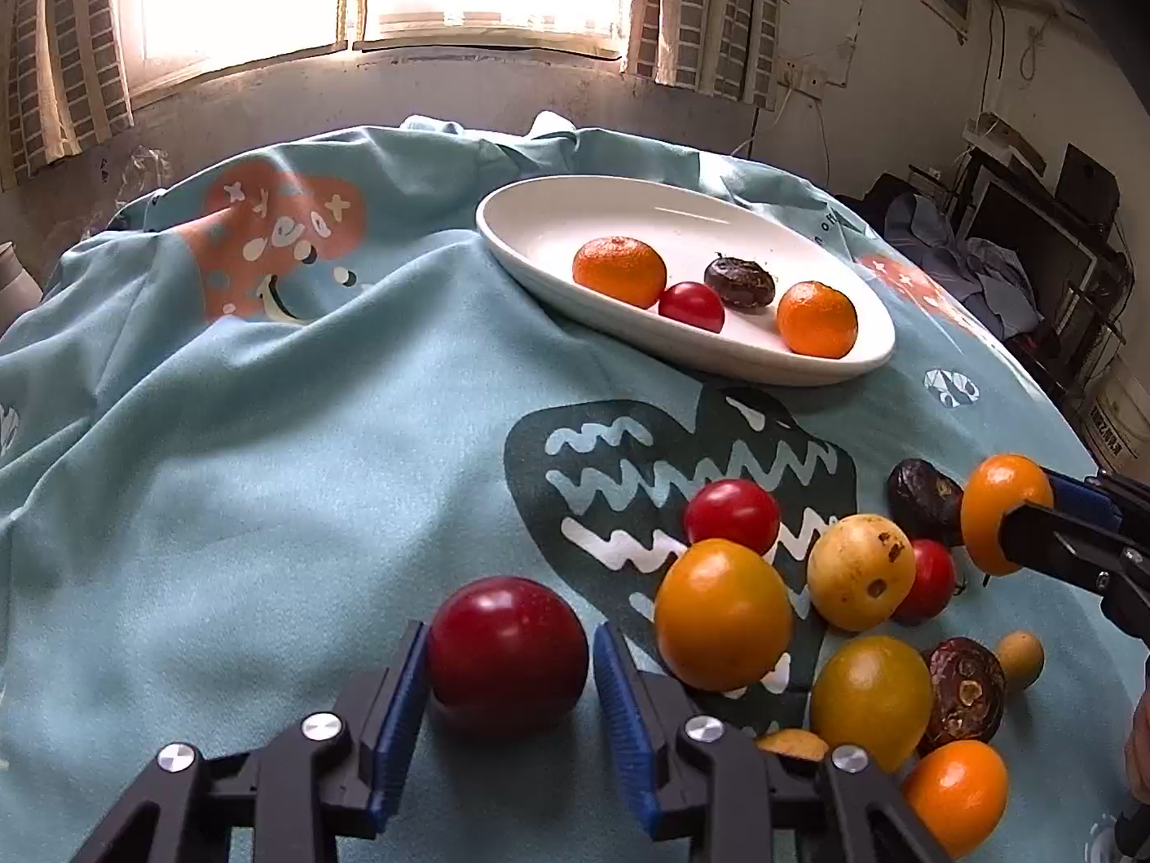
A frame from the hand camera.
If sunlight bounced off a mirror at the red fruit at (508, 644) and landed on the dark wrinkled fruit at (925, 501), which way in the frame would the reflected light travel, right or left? right
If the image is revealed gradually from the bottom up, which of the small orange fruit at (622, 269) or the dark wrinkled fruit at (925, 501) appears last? the small orange fruit
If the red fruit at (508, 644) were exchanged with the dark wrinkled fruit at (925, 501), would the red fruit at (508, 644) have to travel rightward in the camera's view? yes
